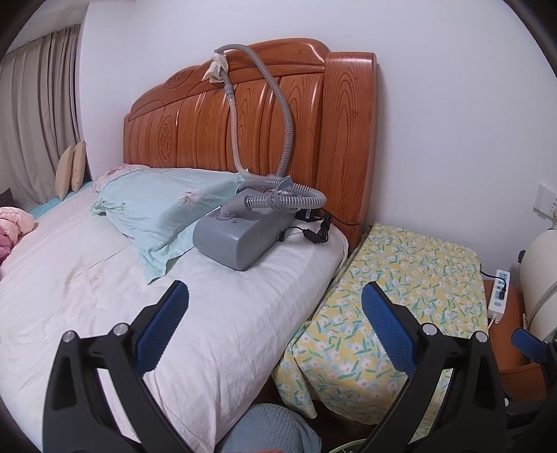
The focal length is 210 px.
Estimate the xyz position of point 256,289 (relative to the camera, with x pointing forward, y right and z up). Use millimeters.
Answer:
(366, -33, -110)

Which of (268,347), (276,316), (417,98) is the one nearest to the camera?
(268,347)

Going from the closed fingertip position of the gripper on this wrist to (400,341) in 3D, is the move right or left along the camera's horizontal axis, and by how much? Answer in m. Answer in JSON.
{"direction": "right", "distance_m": 0.050}

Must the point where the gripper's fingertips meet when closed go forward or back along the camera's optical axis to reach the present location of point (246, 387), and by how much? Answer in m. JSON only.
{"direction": "forward", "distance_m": 0.118}

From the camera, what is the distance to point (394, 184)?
1.960 ft

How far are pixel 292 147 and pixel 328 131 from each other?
10.8 cm

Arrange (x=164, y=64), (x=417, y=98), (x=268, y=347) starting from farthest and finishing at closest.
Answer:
1. (x=164, y=64)
2. (x=417, y=98)
3. (x=268, y=347)

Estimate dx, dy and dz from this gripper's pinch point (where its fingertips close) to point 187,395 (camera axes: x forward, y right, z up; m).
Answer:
(0.075, -0.119, -0.195)

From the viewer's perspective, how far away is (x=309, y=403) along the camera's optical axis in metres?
0.297

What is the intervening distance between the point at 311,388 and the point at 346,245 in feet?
1.220

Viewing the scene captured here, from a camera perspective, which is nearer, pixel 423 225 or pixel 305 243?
pixel 305 243

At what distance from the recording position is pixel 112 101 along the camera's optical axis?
3.725ft

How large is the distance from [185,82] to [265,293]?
981 mm

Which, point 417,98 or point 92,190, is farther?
point 92,190

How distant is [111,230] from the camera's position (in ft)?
1.982

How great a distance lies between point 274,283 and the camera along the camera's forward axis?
38.1cm

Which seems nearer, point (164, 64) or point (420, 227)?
point (420, 227)

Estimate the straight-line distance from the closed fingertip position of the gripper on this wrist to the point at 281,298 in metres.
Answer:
0.244

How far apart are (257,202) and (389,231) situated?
444 millimetres

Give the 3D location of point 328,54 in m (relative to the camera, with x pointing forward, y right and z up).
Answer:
(0.449, 0.153, 0.488)

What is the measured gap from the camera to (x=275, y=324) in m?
0.324

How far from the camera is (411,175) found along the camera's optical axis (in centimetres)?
55.3

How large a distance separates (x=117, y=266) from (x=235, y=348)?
1.283 feet

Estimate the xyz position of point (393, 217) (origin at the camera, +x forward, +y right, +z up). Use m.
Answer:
(0.644, 0.399, 0.029)

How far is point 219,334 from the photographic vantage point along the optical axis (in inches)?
11.39

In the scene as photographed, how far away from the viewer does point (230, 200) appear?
1.324ft

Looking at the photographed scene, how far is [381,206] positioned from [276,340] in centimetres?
55.2
